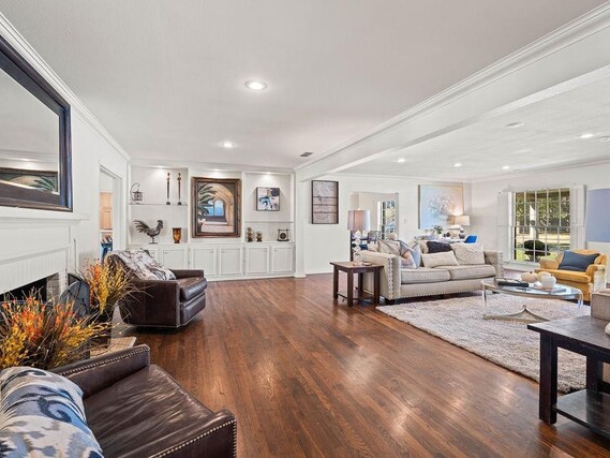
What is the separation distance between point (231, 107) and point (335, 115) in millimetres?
1134

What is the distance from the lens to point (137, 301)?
11.5ft

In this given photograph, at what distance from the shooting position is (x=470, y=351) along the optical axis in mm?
3129

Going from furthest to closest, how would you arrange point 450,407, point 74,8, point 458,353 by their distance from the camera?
1. point 458,353
2. point 450,407
3. point 74,8

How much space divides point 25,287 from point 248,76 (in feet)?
7.99

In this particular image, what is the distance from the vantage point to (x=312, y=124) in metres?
4.02

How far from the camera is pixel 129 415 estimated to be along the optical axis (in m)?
1.34

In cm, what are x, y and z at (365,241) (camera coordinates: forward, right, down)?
(918, 166, 36)

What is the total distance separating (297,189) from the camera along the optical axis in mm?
7127

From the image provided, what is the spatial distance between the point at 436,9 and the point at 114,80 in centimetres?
255

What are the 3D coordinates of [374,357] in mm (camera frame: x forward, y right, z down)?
(2970, 622, 1154)

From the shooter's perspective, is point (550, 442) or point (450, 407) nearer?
point (550, 442)

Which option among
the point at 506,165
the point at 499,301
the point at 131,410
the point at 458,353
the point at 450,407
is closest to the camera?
the point at 131,410

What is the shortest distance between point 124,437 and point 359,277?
4309mm

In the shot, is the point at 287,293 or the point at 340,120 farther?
the point at 287,293

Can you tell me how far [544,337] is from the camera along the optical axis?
2.05 m

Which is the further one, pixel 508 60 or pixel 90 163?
pixel 90 163

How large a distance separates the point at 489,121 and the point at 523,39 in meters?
2.14

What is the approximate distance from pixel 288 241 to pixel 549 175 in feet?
20.2

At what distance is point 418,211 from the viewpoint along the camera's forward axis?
29.6 feet

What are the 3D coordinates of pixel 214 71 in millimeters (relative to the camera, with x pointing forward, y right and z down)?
(2633, -728, -1271)

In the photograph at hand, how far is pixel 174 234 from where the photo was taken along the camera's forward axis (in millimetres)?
6321

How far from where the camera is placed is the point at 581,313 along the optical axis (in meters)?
4.41
